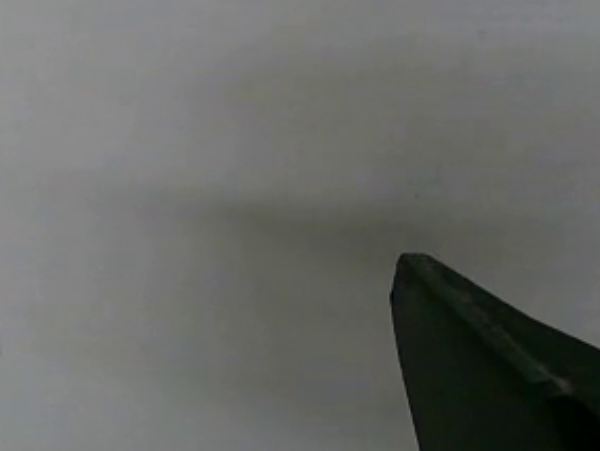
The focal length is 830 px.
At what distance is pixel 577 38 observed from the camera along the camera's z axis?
9.35 inches

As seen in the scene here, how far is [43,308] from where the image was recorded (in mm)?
321

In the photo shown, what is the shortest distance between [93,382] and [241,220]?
9.8 centimetres

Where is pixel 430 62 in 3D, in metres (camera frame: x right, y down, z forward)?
(0.038, -0.049, 0.250)

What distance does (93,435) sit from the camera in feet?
1.10

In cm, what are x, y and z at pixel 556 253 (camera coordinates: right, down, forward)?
(7.6, 0.8, 25.9)

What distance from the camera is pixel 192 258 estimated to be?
0.29 metres

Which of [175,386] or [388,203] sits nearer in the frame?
[388,203]

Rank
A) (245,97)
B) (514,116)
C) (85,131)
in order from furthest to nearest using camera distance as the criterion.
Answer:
(85,131) → (245,97) → (514,116)

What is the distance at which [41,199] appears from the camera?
30.4 cm

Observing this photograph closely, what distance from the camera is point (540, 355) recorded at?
0.10 metres

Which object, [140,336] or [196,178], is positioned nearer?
[196,178]

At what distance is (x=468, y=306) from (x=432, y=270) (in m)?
0.02

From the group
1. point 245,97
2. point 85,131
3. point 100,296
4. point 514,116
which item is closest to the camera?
point 514,116

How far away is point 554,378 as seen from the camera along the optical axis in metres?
0.09

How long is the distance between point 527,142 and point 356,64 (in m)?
0.06

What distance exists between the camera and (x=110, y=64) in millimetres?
278

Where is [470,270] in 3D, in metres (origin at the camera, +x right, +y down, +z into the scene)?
(0.052, 0.014, 0.268)

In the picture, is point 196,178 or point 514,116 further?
point 196,178

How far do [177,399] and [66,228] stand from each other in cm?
7.8

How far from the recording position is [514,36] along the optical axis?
241 mm

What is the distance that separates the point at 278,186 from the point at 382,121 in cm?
4.1

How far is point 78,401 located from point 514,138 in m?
0.20
